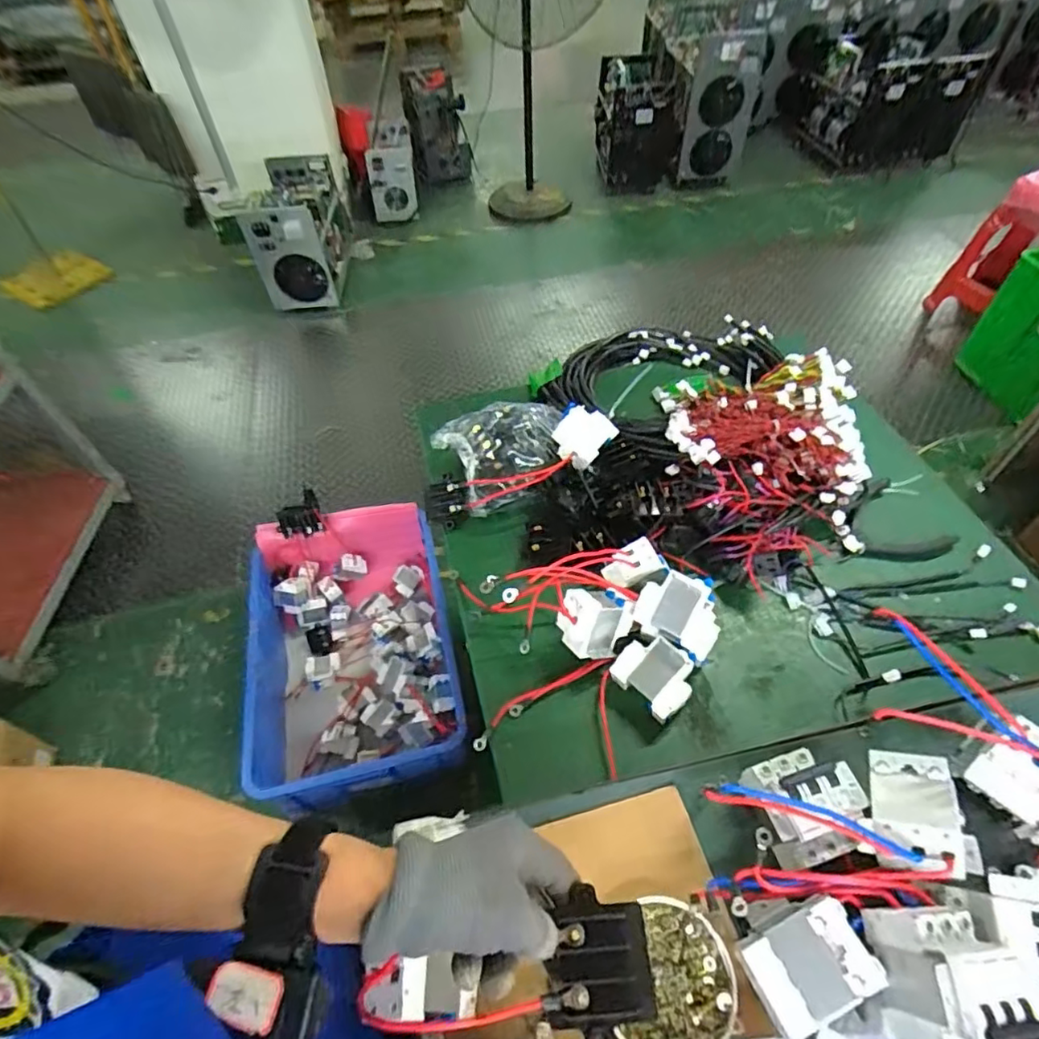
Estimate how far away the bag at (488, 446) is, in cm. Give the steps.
Endpoints: (434, 449), (556, 408)
True size ~ 18.4 cm
Size in the image = sqrt((556 - 434)**2 + (449 - 408)**2) = 129 px
Focal length ~ 580 px
Distance = focal length * true size / size in the image = 580 * 18.4 / 129 = 82.7 cm
